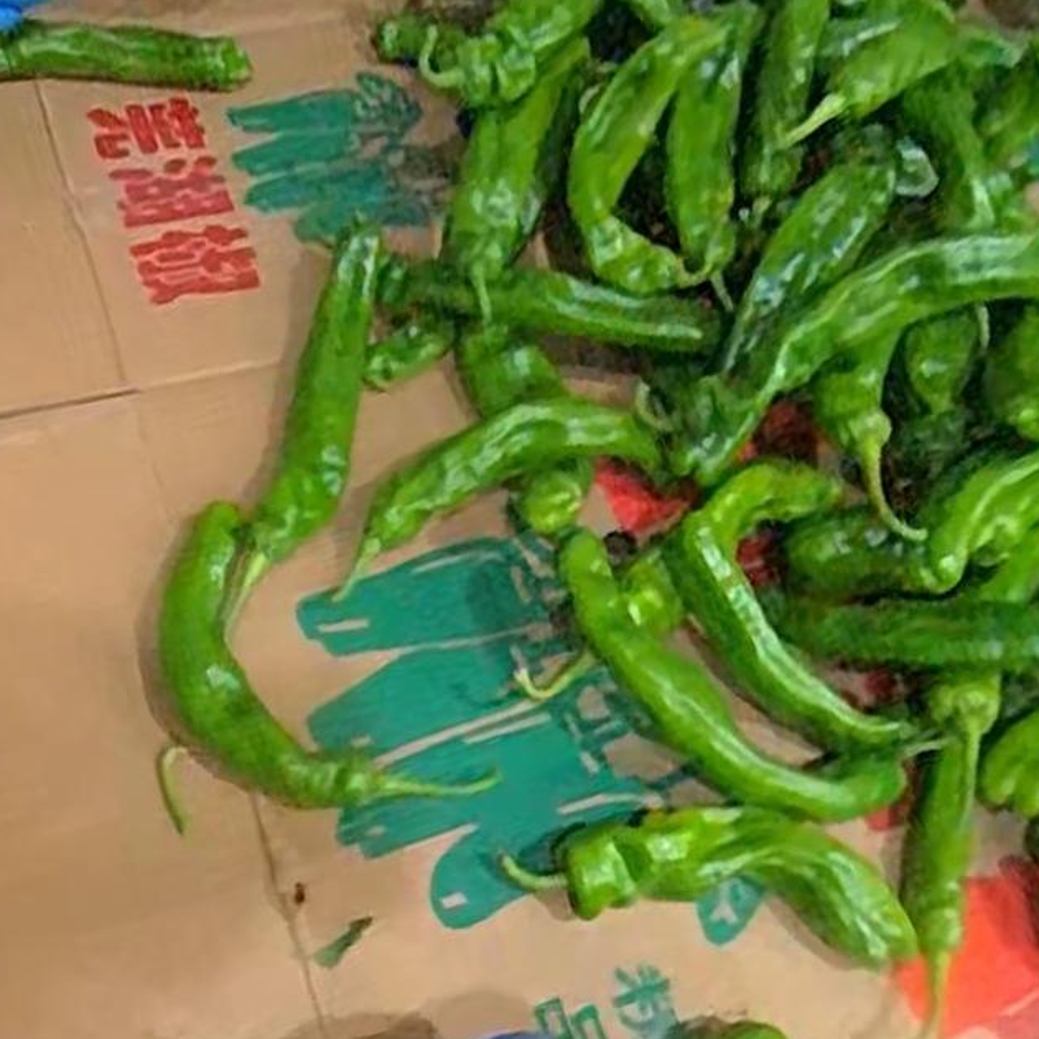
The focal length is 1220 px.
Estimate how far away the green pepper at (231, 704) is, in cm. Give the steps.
Edges: (198, 512), (464, 797)
Actual size ≈ 17.7 cm
Size in the image = √((464 - 198)² + (797 - 512)²) = 390 px
Distance from the camera = focal length × actual size / size in the image = 1220 × 17.7 / 390 = 55.4 cm
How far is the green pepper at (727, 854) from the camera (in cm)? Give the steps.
Edges: (503, 859), (915, 931)
Actual size ≈ 17.5 cm
Size in the image = √((915 - 503)² + (931 - 859)²) = 418 px
Distance from the camera = focal length × actual size / size in the image = 1220 × 17.5 / 418 = 51.1 cm
